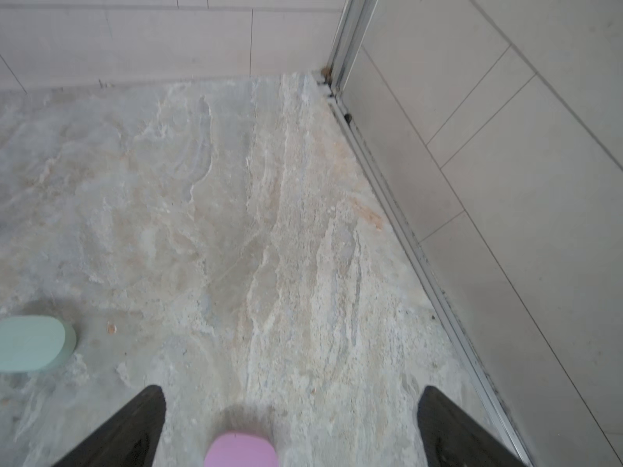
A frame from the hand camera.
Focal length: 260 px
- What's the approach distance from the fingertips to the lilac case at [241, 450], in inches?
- roughly 2.8 inches
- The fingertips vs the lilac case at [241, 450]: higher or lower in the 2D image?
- higher
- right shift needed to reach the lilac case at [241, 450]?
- no
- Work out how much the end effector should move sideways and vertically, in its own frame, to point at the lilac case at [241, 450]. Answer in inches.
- 1.7 inches left, 6.5 inches down
